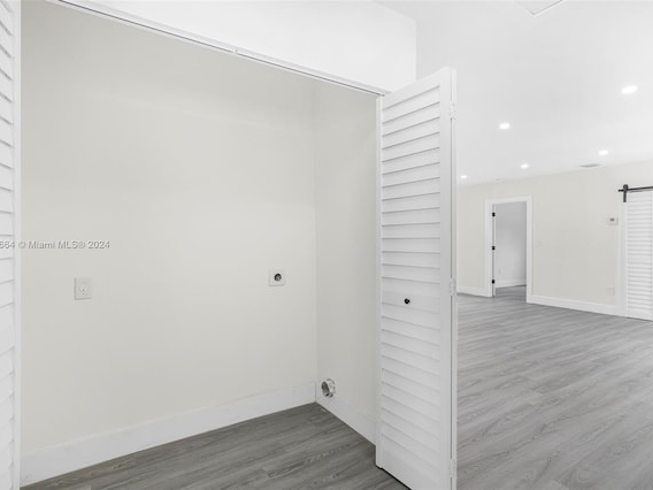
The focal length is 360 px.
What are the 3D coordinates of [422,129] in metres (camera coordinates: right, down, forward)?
(0.49, -0.59, 1.83)

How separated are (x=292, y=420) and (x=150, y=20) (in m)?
2.49

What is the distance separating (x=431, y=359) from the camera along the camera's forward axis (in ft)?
5.90

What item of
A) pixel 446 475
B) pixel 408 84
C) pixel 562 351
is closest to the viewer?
pixel 446 475

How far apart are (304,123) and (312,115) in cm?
11

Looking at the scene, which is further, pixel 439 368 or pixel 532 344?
pixel 532 344

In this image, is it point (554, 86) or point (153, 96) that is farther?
point (554, 86)

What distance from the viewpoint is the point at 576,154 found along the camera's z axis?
548 cm

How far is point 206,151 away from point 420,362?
6.29 feet

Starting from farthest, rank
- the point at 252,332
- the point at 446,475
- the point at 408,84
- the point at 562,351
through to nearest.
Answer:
the point at 562,351, the point at 252,332, the point at 408,84, the point at 446,475

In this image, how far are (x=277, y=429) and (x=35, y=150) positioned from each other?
2.23 meters

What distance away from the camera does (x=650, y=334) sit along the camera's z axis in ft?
16.5

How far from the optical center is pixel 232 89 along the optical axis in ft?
8.52

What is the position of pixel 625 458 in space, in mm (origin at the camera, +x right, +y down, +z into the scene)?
(1830, 1304, 2194)

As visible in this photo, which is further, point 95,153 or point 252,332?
point 252,332

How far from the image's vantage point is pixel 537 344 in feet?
14.7

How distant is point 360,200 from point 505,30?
1.39 meters

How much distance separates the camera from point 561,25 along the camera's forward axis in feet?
7.26

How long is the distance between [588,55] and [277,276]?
276 cm

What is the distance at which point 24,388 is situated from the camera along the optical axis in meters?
1.95

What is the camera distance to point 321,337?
9.48 ft

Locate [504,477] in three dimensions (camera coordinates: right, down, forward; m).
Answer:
(0.99, 1.30, 2.01)

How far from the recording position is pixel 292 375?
2.83m
